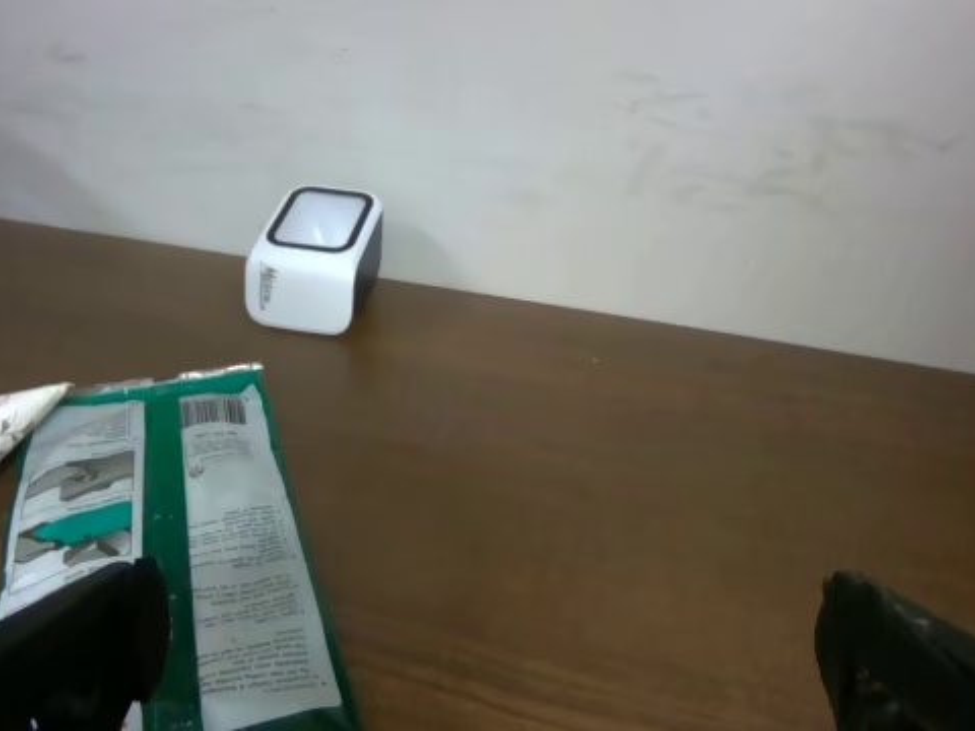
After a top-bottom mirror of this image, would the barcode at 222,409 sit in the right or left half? left
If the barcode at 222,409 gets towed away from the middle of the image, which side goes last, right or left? right
